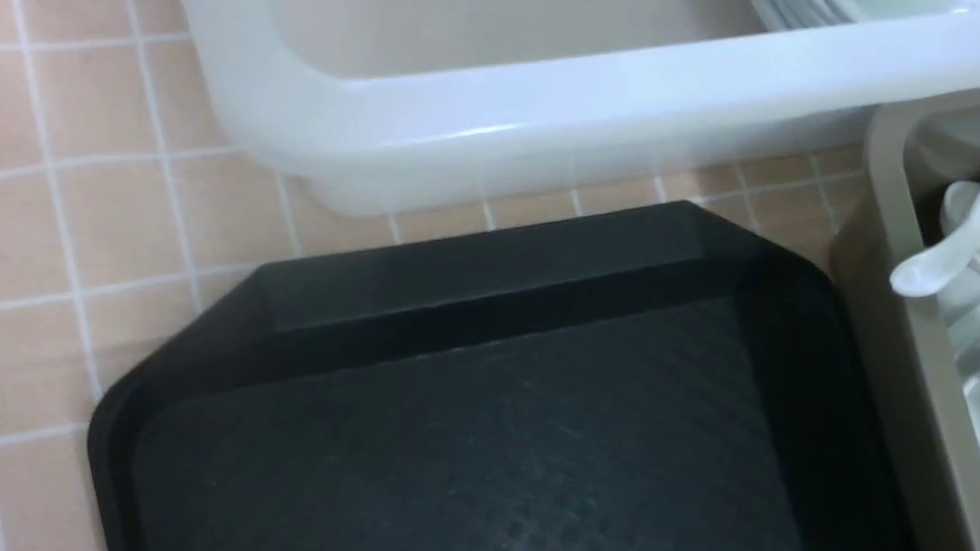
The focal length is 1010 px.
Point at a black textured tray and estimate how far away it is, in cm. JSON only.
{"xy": [511, 543], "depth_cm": 39.1}
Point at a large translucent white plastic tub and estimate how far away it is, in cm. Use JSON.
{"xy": [431, 90], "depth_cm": 26.3}
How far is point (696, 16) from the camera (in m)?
0.461
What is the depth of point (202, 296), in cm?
37.7
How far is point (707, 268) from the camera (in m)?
0.412
